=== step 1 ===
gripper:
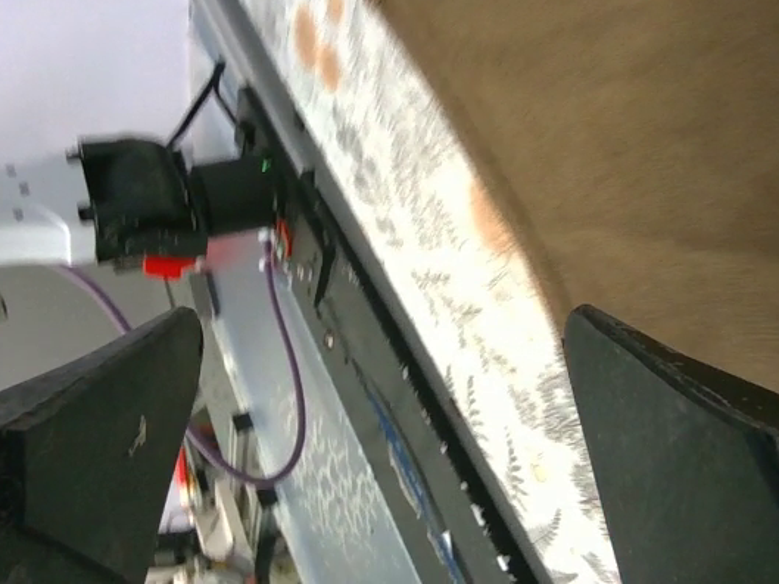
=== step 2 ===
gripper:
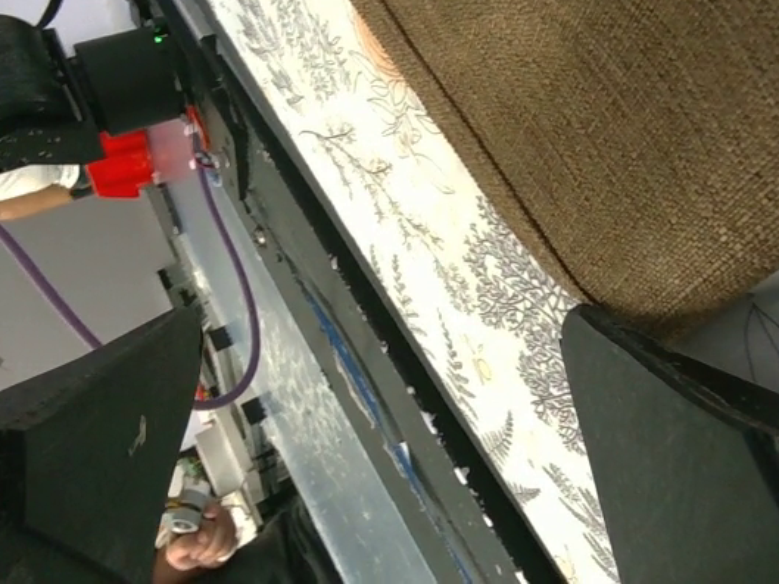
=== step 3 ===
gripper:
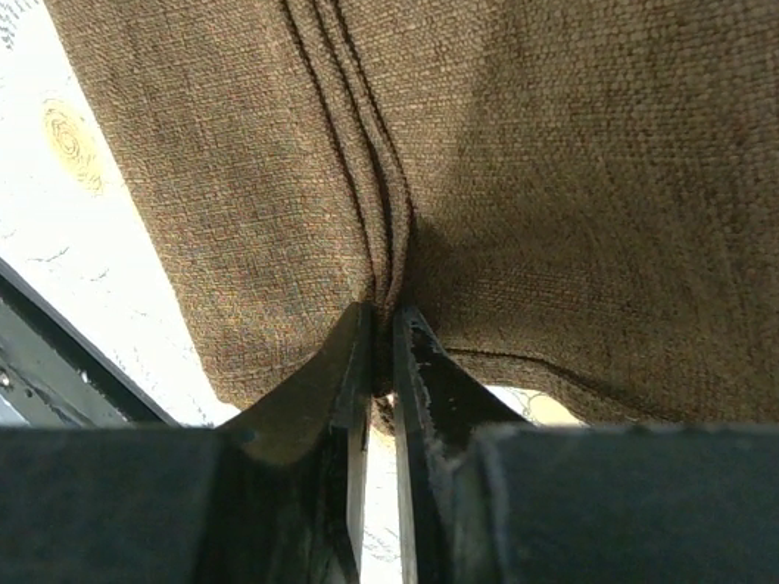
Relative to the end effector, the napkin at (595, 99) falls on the right.
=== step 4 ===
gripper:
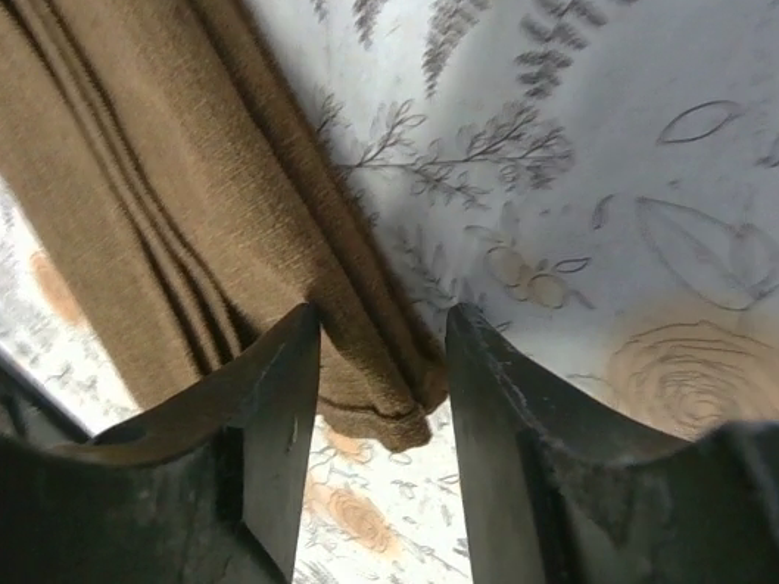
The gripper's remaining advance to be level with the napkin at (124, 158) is 6.1 cm.
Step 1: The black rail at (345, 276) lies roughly 28.6 cm from the fingertips.
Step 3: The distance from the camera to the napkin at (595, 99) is 9.4 cm.
